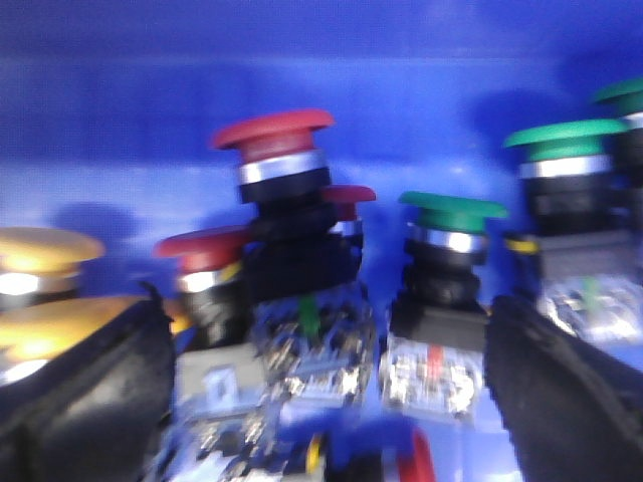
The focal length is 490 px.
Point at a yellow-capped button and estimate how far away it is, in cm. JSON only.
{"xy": [30, 250], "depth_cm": 15.9}
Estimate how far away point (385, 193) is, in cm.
19.3
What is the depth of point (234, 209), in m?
0.195
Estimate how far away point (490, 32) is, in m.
0.169
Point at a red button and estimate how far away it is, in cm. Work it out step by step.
Pixel: (277, 135)
Edge pixels: (219, 147), (334, 123)
Apparent size = sqrt((334 - 219)^2 + (147 - 123)^2) = 117 px
True size ≈ 3.4 cm
Depth = focal length * true size / apparent size = 490 * 3.4 / 117 = 14.2 cm
